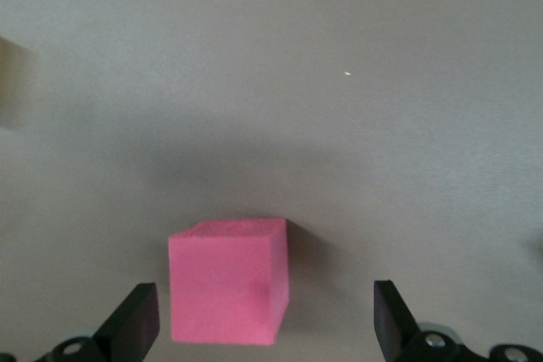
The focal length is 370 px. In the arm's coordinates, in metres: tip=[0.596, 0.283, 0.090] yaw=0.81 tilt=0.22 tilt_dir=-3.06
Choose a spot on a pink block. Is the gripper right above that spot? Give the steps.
Pink block: pixel (230, 262)
Spot straight below the gripper: (296, 242)
Error right in the image: about -0.028 m
Error up in the image: about 0.001 m
Image right, in the arm's axes = (cos(yaw), sin(yaw)) = (cos(0.81), sin(0.81)) = (0.689, 0.724)
Image up, in the arm's axes = (-sin(yaw), cos(yaw)) = (-0.724, 0.689)
Move = error right * image right + error up * image up = -0.028 * (0.689, 0.724) + 0.001 * (-0.724, 0.689) = (-0.020, -0.020) m
Target = tip + move = (0.596, 0.283) + (-0.020, -0.020) = (0.576, 0.263) m
Length of the move = sqrt((-0.020)^2 + (-0.020)^2) = 0.028 m
Lined up (within 0.02 m)? 0.028 >= 0.02, so no
